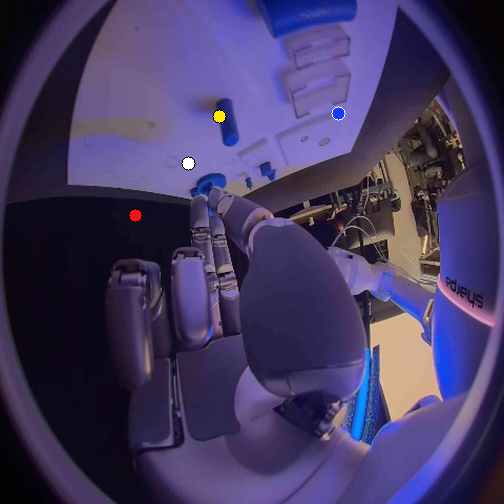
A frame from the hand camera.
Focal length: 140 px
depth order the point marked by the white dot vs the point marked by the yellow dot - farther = The point marked by the white dot
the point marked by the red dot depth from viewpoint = 218 mm
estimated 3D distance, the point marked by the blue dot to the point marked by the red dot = 369 mm
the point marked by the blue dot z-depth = 142 mm
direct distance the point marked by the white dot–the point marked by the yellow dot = 104 mm
